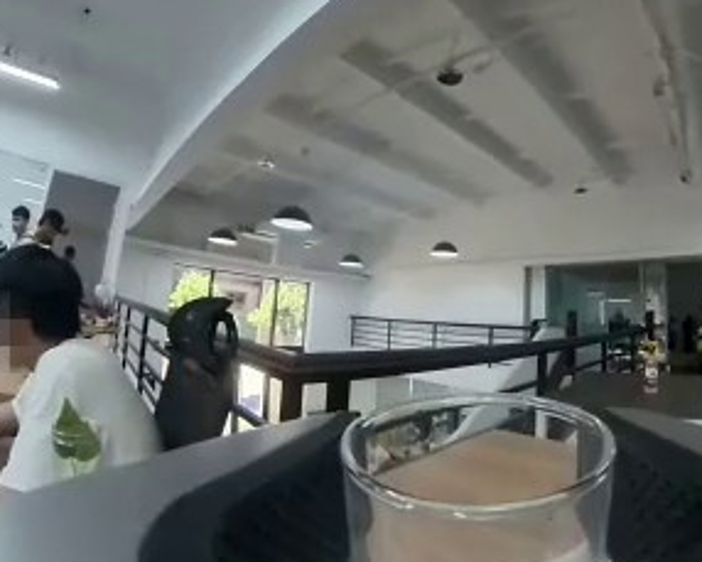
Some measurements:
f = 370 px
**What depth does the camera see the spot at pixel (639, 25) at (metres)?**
2.030 metres

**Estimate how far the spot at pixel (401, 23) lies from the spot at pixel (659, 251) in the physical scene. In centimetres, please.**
526.7 centimetres

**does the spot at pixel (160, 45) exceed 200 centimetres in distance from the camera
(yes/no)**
yes

